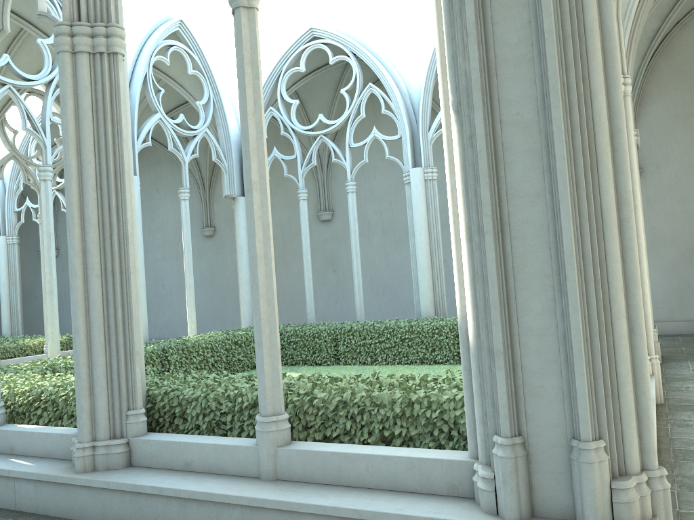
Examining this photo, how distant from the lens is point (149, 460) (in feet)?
15.8

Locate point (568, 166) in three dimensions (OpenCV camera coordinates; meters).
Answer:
(1.17, -0.50, 3.18)

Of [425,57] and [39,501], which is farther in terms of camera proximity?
[425,57]

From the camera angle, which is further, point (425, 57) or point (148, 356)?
point (425, 57)

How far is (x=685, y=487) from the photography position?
4.51 metres

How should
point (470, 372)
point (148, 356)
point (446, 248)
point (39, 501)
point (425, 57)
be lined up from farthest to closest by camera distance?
point (446, 248)
point (425, 57)
point (148, 356)
point (39, 501)
point (470, 372)

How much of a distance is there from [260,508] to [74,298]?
2.33m

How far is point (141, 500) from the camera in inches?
176

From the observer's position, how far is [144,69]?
12.0 meters

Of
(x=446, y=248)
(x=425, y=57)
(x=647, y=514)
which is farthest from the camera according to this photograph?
(x=446, y=248)

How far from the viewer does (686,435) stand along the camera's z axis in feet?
19.3

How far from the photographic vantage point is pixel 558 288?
3249mm

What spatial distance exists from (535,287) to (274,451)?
2.20m

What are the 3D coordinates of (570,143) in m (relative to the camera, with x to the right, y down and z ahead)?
(1.19, -0.62, 3.19)

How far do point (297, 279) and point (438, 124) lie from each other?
26.6 ft

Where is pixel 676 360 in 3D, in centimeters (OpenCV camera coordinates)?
(573, 175, 1044)

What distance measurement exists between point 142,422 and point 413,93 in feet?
33.3

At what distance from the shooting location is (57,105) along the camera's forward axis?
51.5ft

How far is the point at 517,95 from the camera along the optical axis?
11.0 feet

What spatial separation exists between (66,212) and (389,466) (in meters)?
3.29

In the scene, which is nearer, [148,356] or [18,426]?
[18,426]

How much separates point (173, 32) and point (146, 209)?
978cm

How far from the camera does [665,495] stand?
322 cm
